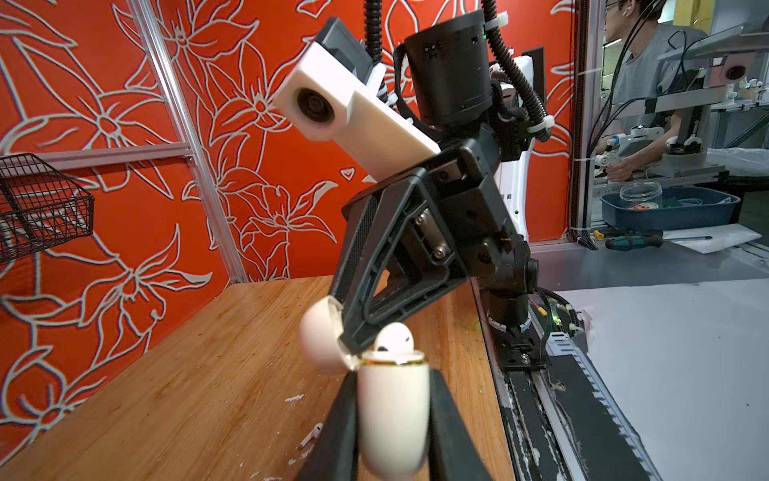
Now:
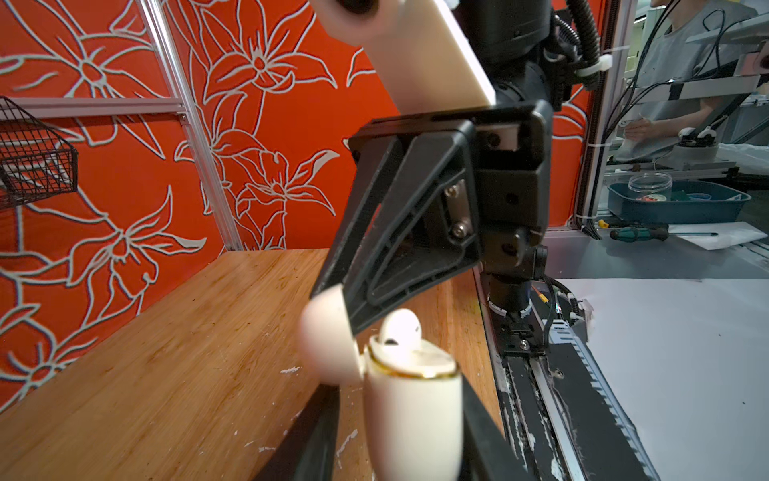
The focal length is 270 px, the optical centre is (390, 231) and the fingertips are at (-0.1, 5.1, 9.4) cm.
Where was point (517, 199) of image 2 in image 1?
[475, 213]
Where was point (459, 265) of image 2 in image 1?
[448, 282]
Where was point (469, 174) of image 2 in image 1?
[430, 204]
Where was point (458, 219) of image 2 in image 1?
[436, 244]
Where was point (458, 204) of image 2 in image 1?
[431, 230]
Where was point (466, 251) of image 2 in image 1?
[450, 269]
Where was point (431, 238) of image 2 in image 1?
[418, 264]
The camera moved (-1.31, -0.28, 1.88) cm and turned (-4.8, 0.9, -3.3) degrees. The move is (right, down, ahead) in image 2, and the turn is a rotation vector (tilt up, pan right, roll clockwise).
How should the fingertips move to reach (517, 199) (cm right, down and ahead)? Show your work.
Same point in image 1: (475, 213)
Lens distortion: small
Corrected for the turn = (475, 213) rotated by (4.8, -0.9, 3.3) degrees = (473, 195)
Parallax in x = 473 - 517 = -44 px
Pixels from centre = 473 - 390 = 83 px
Depth = (focal length × move right - pixels from centre × move ahead) / parallax = (270 × (-1.31) - 83 × 1.88) / (-44) = (-353.7 - 156.04) / (-44) = -509.74 / (-44) = 11.6 cm
Right of the camera = (x - centre x) × depth / focal length = (517 - 390) × 11.6 / 270 = 5.5 cm
Down from the camera = (y - centre y) × depth / focal length = (199 - 231) × 11.6 / 270 = -1.4 cm
From the fingertips = (right, down, depth) - fingertips = (5.5, -1.4, 11.6) - (-0.1, 5.1, 9.4) = (5.6, -6.5, 2.2) cm
Between the fingers? no
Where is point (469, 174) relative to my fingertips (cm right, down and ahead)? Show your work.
Same point in image 1: (430, 204)
Lens distortion: small
Corrected for the turn = (430, 204) rotated by (4.8, -0.9, 3.3) degrees = (428, 183)
Parallax in x = 428 - 469 = -41 px
Pixels from centre = 428 - 390 = 38 px
Depth = (focal length × move right - pixels from centre × move ahead) / parallax = (270 × (-1.31) - 38 × 1.88) / (-41) = (-353.7 - 71.44) / (-41) = -425.14 / (-41) = 10.4 cm
Right of the camera = (x - centre x) × depth / focal length = (469 - 390) × 10.4 / 270 = 3.0 cm
Down from the camera = (y - centre y) × depth / focal length = (174 - 231) × 10.4 / 270 = -2.2 cm
From the fingertips = (right, down, depth) - fingertips = (3.0, -2.2, 10.4) - (-0.1, 5.1, 9.4) = (3.1, -7.3, 1.0) cm
Between the fingers? no
